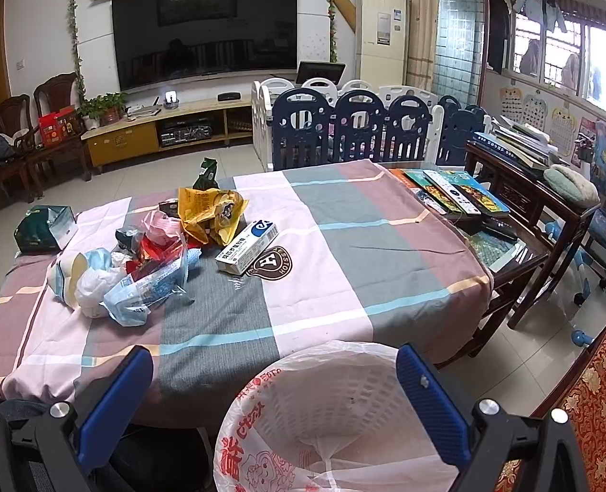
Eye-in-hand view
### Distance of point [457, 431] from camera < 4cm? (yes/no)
No

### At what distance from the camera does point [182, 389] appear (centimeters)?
Estimated at 31cm.

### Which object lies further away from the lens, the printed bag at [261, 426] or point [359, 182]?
That would be point [359, 182].

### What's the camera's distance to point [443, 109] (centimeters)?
It's about 182cm away.

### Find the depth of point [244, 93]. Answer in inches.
It's 100in away.

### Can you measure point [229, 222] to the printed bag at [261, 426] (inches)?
Best guess: 14in.

